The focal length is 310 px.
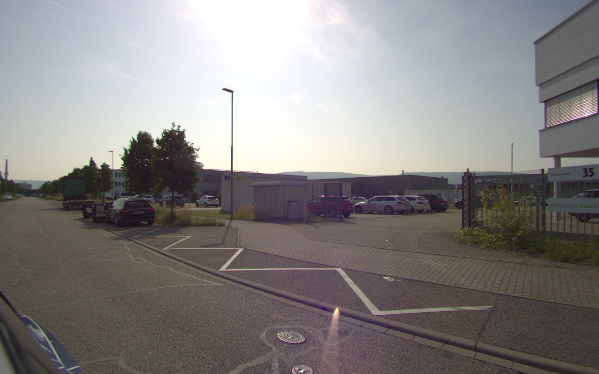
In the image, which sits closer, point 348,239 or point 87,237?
point 348,239

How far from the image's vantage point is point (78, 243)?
35.8ft

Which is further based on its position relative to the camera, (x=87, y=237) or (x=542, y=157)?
(x=542, y=157)

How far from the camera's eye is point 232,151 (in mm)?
19802

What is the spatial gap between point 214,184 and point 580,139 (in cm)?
6564

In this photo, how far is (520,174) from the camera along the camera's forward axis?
9.66 metres

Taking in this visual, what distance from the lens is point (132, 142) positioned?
23073 millimetres

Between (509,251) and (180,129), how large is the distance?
17264 mm

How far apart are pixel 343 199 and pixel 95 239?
479 inches

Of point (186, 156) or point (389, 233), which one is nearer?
point (389, 233)

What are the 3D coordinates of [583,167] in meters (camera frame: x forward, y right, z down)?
(7.76, 7.19, -0.45)

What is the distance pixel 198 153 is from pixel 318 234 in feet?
31.8

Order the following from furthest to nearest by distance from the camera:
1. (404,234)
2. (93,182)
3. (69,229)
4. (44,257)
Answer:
1. (93,182)
2. (69,229)
3. (404,234)
4. (44,257)

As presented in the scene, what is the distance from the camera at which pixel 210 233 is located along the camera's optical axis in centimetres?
1324

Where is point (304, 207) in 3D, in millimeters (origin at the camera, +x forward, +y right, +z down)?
(19395, 629, 1300)

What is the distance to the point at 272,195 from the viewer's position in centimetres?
1875

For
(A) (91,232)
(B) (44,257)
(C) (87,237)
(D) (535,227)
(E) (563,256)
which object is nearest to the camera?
(E) (563,256)

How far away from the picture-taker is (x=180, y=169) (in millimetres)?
17829

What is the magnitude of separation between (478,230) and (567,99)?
469 inches

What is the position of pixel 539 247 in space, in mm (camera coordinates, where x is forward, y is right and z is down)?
(7878, 6195, 1528)

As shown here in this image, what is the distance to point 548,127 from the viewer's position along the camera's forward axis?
56.4ft

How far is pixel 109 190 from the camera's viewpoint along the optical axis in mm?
35582

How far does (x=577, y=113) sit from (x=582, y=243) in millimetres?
10514
